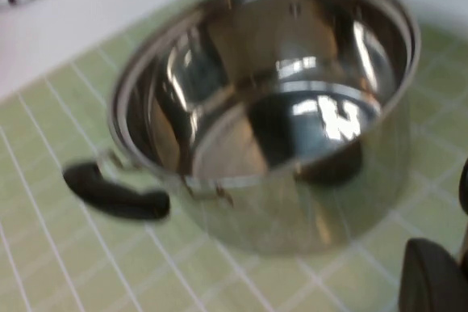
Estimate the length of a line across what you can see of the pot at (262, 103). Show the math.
Actual size: about 24.4 cm
Opposite edges: (181, 14), (336, 243)
Size in pixels = sqrt((336 - 181)^2 + (243 - 14)^2) = 277 px
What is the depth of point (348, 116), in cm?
46.0
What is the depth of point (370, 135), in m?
0.307
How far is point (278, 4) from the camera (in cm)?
46.4
